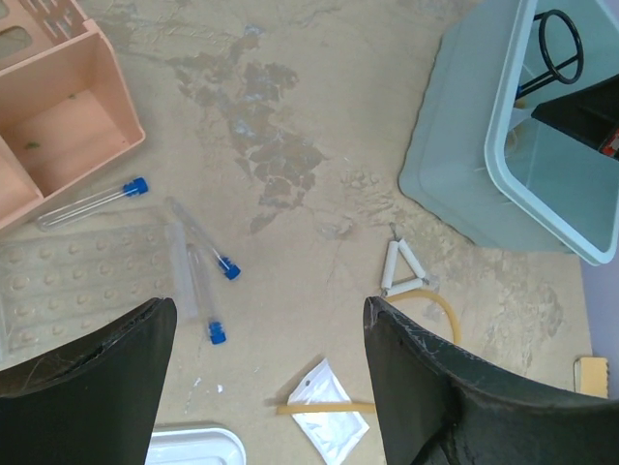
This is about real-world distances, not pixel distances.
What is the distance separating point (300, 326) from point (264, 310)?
4.2cm

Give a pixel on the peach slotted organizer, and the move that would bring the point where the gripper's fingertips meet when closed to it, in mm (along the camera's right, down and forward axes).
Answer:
(18,126), offset (-197, -103, 143)

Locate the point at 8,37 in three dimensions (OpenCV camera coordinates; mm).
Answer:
(-221, -143, 292)

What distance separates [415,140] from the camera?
0.487m

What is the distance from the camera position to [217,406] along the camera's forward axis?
1.157ft

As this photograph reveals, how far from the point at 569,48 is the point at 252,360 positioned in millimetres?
495

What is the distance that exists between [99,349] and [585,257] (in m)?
0.461

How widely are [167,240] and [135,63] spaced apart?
0.151 m

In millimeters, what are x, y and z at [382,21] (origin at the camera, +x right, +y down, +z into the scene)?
(87, -251, 501)

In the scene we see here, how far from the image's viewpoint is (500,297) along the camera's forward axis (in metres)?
0.573

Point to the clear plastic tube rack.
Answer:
[72, 281]

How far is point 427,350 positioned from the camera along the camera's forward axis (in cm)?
9.5

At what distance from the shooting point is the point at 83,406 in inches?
3.11

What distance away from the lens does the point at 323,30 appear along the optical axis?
1.481 ft

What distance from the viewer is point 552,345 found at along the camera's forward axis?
0.630 m

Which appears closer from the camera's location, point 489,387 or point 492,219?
point 489,387

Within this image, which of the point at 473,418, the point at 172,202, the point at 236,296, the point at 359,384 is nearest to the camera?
the point at 473,418

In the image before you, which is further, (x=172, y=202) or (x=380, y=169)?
(x=380, y=169)

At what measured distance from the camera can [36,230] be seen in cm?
29.2
